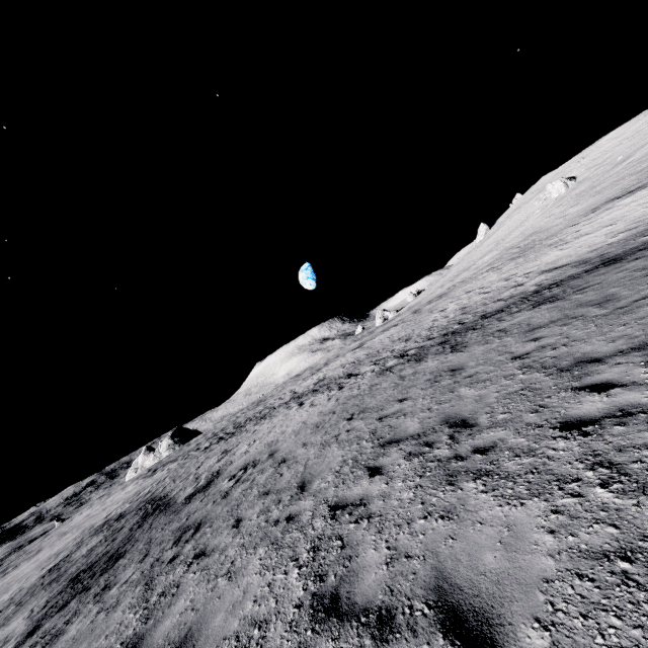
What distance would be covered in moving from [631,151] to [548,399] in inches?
1936

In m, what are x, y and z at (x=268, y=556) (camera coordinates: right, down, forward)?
(-0.98, 4.12, 5.74)

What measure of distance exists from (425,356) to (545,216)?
40.4 metres

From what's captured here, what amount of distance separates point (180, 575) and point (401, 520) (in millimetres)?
5576

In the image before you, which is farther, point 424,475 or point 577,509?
point 424,475

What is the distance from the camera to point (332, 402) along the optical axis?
17.5 meters

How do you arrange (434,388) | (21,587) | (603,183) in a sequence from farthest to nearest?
(603,183), (21,587), (434,388)

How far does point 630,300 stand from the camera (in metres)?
7.71

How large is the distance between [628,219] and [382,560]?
76.6 feet

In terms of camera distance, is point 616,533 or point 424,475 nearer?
point 616,533

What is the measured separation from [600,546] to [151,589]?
340 inches

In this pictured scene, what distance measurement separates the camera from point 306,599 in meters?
4.16

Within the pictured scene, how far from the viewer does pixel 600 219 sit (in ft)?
73.9

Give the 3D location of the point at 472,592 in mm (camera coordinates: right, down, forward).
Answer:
(1384, 2509, 3023)

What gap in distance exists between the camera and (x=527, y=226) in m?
46.7

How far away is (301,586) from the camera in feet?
14.7

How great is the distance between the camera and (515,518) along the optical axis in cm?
354

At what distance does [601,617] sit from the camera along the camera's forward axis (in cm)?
232

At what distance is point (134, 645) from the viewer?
543cm

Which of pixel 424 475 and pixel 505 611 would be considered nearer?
pixel 505 611

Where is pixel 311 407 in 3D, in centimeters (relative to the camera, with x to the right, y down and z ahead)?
(-79, 520, 2017)

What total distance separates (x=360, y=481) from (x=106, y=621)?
630 centimetres

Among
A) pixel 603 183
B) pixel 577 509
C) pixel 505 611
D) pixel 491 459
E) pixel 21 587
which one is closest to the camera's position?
pixel 505 611
